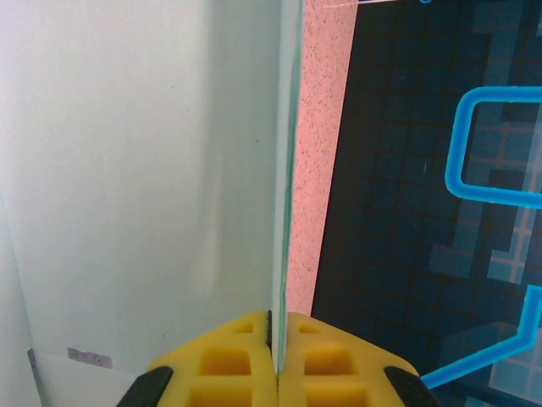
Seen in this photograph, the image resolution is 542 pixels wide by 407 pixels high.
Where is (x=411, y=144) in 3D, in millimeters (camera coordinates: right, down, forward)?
(178, -80, 422)

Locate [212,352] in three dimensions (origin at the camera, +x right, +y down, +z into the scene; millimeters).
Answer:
(-13, 30, 69)

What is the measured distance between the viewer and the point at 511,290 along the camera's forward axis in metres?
0.379

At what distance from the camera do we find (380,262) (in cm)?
44.3

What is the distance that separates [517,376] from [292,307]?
10.58 inches

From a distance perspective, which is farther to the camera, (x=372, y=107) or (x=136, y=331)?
(x=372, y=107)

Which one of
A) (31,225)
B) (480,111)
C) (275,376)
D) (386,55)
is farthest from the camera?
(386,55)

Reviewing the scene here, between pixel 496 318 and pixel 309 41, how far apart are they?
1.241ft

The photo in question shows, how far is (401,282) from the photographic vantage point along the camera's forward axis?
0.432 metres

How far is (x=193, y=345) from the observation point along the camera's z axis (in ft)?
0.230

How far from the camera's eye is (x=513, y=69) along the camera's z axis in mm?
372

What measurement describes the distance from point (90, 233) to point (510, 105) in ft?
1.437

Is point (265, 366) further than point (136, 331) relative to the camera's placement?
No

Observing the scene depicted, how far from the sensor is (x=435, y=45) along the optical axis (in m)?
0.406

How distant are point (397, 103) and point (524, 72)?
135 millimetres

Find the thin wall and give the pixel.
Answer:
[279,212]

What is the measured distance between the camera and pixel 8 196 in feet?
0.575

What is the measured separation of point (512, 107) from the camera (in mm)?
373
